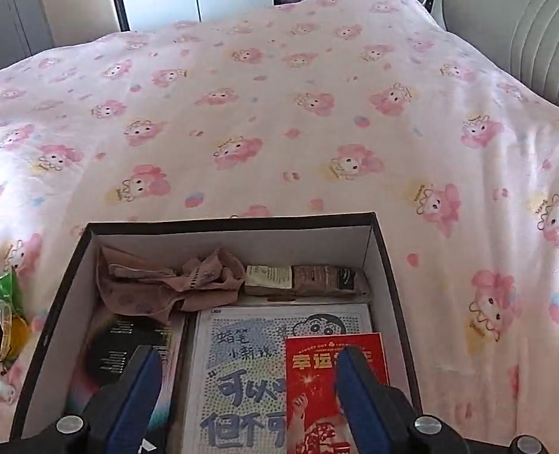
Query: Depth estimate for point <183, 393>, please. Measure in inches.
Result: 11.5
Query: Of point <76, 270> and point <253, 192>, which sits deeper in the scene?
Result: point <253, 192>
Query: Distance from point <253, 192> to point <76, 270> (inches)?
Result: 10.4
